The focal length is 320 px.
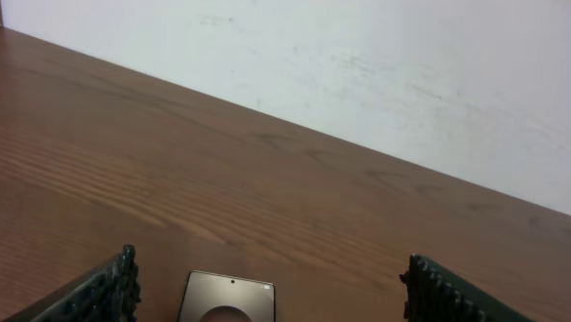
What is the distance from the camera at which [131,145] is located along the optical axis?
395 millimetres

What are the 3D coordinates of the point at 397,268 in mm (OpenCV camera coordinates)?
(130, 125, 369)

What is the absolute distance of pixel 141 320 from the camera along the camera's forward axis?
230mm

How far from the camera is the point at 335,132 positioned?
0.627 metres

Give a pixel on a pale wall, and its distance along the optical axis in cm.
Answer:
[357,63], 56.1 cm

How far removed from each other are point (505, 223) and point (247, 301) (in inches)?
20.07

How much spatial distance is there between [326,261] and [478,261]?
0.791 ft

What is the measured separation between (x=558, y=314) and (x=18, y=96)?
29.05 inches

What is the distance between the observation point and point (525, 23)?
520mm

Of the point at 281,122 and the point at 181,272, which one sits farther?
the point at 281,122

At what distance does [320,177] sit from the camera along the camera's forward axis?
483 millimetres

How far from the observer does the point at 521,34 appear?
0.528 metres

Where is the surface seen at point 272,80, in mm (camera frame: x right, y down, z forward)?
(-24, -148, 582)

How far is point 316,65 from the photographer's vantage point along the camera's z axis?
56.6 cm

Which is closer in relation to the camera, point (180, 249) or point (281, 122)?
point (180, 249)

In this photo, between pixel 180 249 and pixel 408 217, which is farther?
pixel 408 217

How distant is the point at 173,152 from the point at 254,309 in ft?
0.781

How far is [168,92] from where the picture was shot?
554mm
